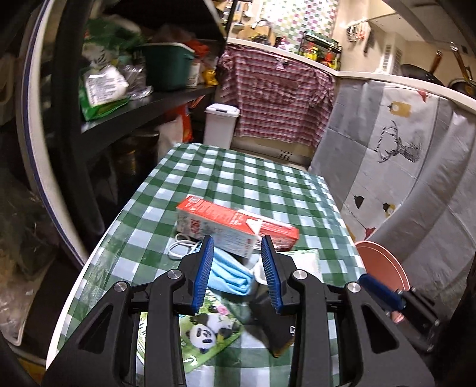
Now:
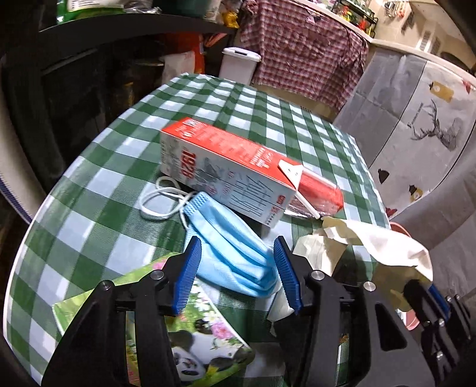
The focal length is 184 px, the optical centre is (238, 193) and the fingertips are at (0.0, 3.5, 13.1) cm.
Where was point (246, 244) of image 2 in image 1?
[232, 267]
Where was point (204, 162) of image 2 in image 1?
[204, 225]
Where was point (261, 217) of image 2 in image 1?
[240, 253]
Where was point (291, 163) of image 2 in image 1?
[254, 219]
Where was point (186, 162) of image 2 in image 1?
[193, 225]
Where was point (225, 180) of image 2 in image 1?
[217, 234]
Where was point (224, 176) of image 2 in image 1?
[216, 231]
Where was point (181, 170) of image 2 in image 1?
[191, 229]
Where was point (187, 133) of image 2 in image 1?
[192, 208]
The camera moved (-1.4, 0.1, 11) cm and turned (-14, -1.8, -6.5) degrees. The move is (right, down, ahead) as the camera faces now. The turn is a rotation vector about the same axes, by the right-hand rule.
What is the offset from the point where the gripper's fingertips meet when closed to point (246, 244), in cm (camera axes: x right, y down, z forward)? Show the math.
Same point in image 1: (232, 267)
Lens distortion: too large to triangulate
Depth ≈ 13.1 cm
Right of the camera = (x − centre x) × depth ÷ focal length = (246 − 238) × 13.1 ÷ 184 = 0.6 cm
Down from the camera = (y − centre y) × depth ÷ focal length = (244 − 193) × 13.1 ÷ 184 = 3.6 cm
Offset = (right, down, depth) − fingertips = (0.6, 3.6, 13.1) − (0.0, 3.5, 13.1) = (0.6, 0.1, 0.0) cm
If I closed now, would that point be between the fingertips? yes
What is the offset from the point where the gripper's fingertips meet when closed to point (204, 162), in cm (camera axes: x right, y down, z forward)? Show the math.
Same point in image 1: (204, 225)
Lens distortion: small
With the camera's turn undone = (204, 225) rotated by (14, 1.8, 6.5) degrees = (209, 176)
Shift in y = 176 − 162 = 14 px
Pixels from centre = 176 − 193 = -17 px
Depth = (focal length × move down − pixels from centre × move ahead) ÷ shift = (184 × 0.1 − (-17) × 11) ÷ 14 = (18.4 − (-187)) ÷ 14 = 205.4 ÷ 14 = 14.7 cm
Right of the camera = (x − centre x) × depth ÷ focal length = (204 − 238) × 14.7 ÷ 184 = -2.7 cm
Down from the camera = (y − centre y) × depth ÷ focal length = (162 − 193) × 14.7 ÷ 184 = -2.5 cm
Offset = (right, down, depth) − fingertips = (-2.7, -2.5, 14.7) − (0.0, 3.5, 13.1) = (-2.7, -6.0, 1.6) cm
If I closed now, would that point be between the fingertips? no
